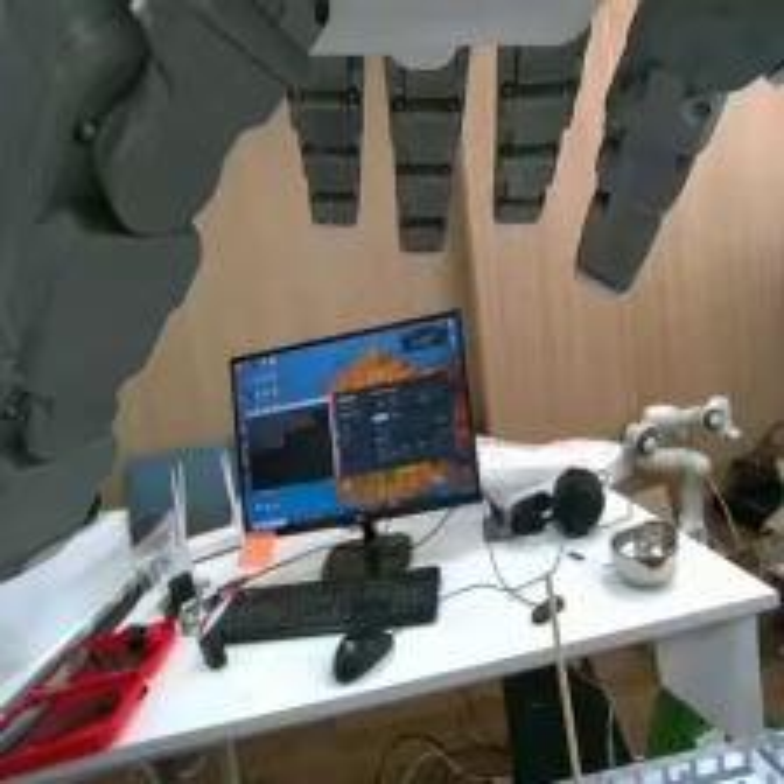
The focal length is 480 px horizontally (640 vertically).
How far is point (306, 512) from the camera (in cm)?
109.6
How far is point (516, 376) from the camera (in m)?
2.62
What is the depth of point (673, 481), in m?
2.71
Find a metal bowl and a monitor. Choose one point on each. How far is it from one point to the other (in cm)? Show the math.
Metal bowl: pixel (645, 558), depth: about 80.8 cm
Monitor: pixel (358, 428), depth: about 109.0 cm
Difference in the image plane: about 53.0 cm
Depth difference = 109.0 - 80.8 = 28.2 cm
Straight-line distance = sqrt(difference in the image plane^2 + depth difference^2) = sqrt(53.0^2 + 28.2^2) = 60.0 cm
